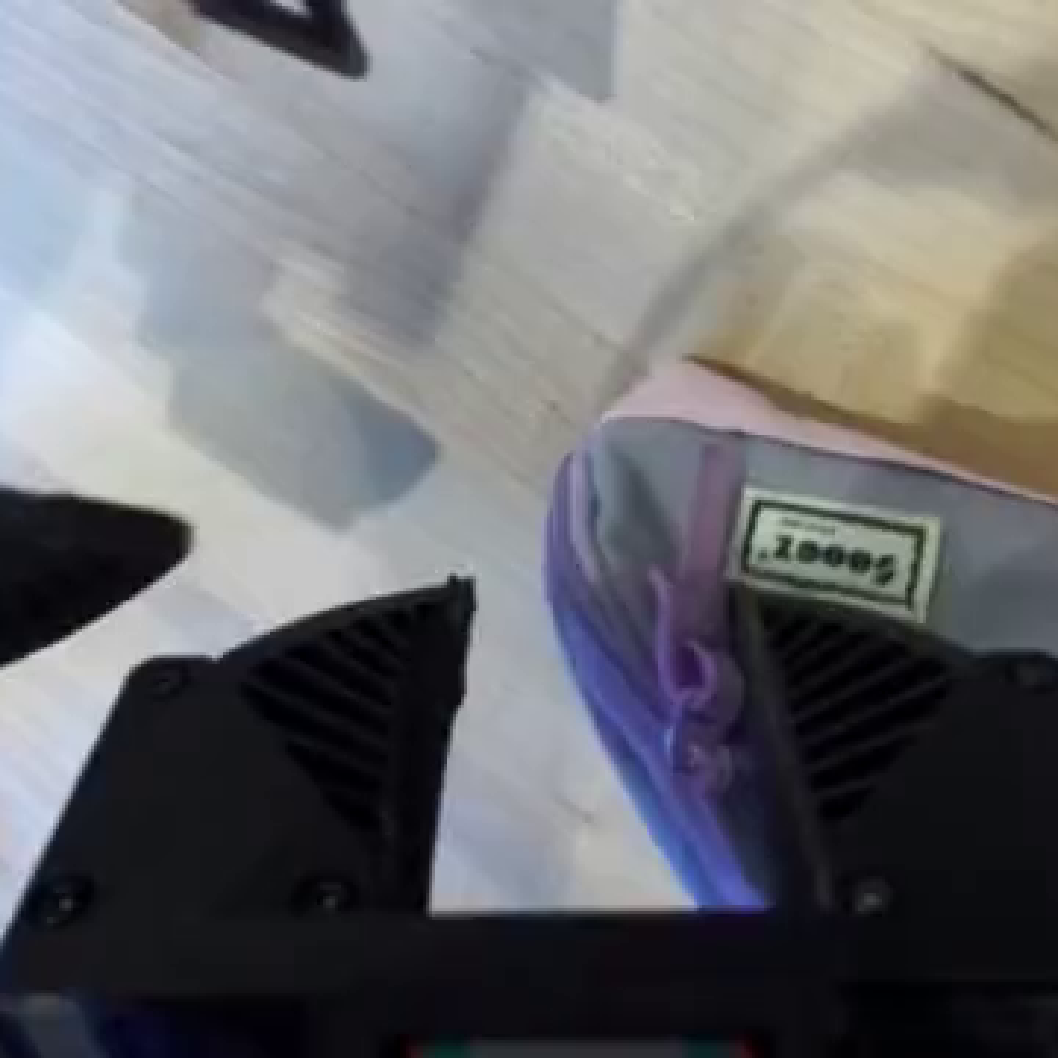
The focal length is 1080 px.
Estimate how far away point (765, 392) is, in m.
0.255
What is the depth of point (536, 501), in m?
0.284
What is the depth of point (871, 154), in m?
0.233
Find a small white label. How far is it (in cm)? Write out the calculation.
Location: (839, 553)
Opposite edges: (736, 537), (938, 572)
Apparent size = √((938 − 736)² + (572 − 537)²) = 205 px
True size ≈ 4.3 cm
Depth = focal length × true size ÷ apparent size = 1080 × 4.3 ÷ 205 = 22.7 cm
